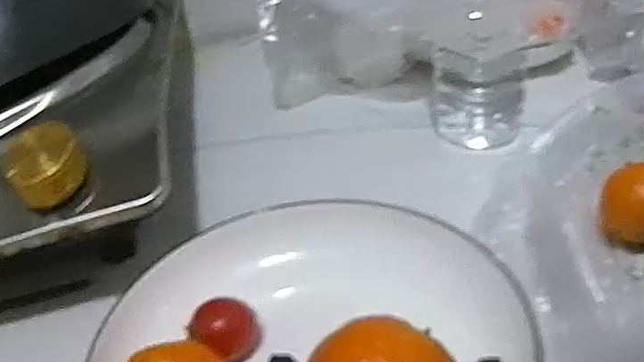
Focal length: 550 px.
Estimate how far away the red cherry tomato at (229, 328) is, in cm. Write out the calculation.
Actual size ≈ 3.0 cm
Opposite edges: (197, 308), (258, 347)
Size in pixels = √((258 − 197)² + (347 − 308)²) = 72 px
Depth = focal length × actual size ÷ size in pixels = 550 × 3.0 ÷ 72 = 22.9 cm
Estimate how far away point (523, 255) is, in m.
0.260
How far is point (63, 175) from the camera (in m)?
0.213
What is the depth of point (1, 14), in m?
0.289
